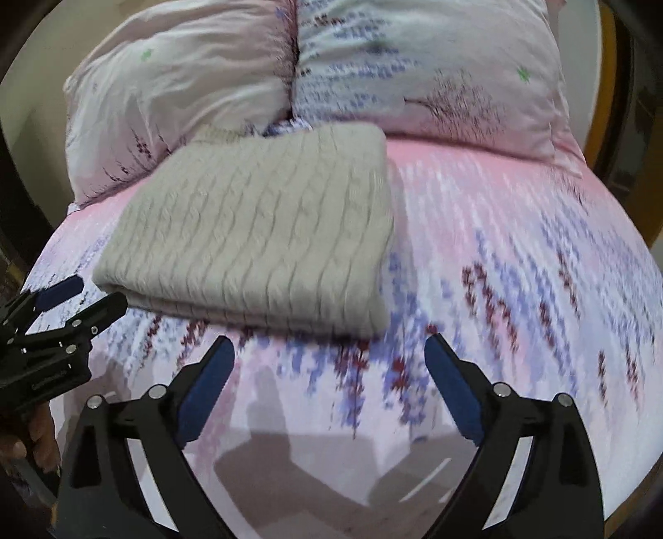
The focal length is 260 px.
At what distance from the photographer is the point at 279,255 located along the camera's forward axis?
12.5 cm

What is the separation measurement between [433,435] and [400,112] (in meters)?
0.32

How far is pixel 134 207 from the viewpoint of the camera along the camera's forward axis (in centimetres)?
16.6

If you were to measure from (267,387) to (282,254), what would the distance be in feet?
0.23

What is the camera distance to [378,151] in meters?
0.16

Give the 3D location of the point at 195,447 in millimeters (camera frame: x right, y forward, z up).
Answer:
(-71, 97, -93)

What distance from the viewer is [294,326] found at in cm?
13.4

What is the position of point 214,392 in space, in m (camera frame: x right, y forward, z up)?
(-0.045, 0.084, -0.047)

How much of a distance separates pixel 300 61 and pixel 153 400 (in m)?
0.38

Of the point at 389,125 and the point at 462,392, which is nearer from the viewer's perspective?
the point at 462,392

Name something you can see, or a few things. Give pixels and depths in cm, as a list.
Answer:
- sweater [257, 231]: 14.1 cm
- sheet [517, 270]: 15.2 cm

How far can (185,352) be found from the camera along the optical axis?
0.14 m

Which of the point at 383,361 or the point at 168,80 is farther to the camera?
the point at 168,80

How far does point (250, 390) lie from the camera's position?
0.390 feet

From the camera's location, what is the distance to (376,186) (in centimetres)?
13.4

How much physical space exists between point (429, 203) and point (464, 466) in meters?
0.20

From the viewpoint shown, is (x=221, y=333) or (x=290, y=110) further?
(x=290, y=110)

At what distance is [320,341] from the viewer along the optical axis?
13.8cm
